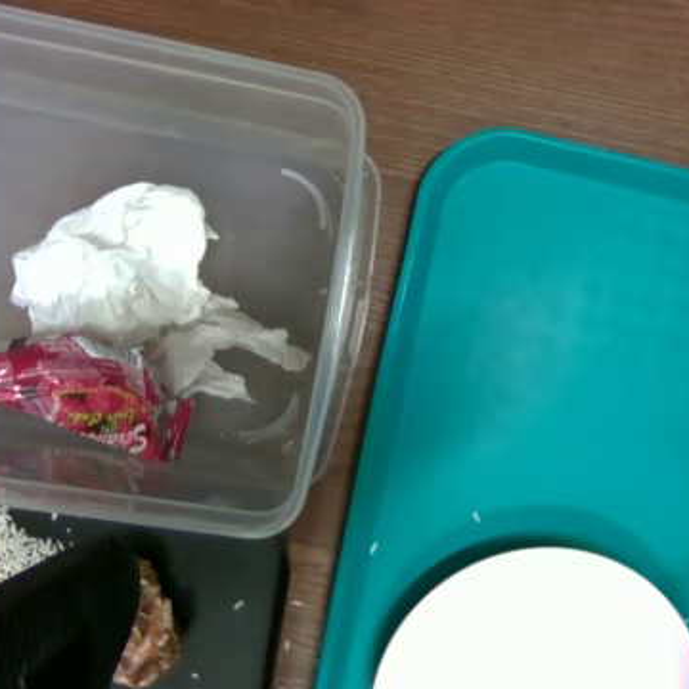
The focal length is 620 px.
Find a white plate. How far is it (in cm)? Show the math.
Position in the image: (546, 619)
Endpoints: (406, 618), (680, 618)
Apparent size = 680 − 406 = 274 px
Real size ≈ 15.5 cm
Depth = focal length × real size ÷ apparent size = 620 × 15.5 ÷ 274 = 35.1 cm
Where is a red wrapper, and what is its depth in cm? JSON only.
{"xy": [75, 381], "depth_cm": 28.6}
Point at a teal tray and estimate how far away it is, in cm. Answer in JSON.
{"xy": [661, 326], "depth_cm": 35.7}
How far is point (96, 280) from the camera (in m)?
0.288
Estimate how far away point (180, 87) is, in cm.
29.1
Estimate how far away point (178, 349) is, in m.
0.308
